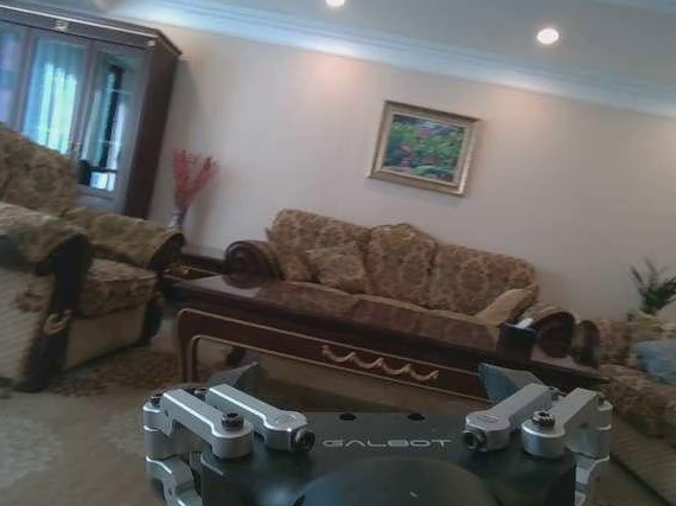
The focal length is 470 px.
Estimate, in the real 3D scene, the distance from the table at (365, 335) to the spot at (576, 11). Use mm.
About 2570 millimetres

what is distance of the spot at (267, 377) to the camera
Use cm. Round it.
About 247 centimetres

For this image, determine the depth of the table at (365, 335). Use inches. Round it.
About 71 inches

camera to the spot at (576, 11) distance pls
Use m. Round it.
About 2.91 metres

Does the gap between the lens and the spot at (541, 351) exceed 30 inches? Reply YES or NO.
YES

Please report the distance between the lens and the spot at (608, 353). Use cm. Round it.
About 247 centimetres

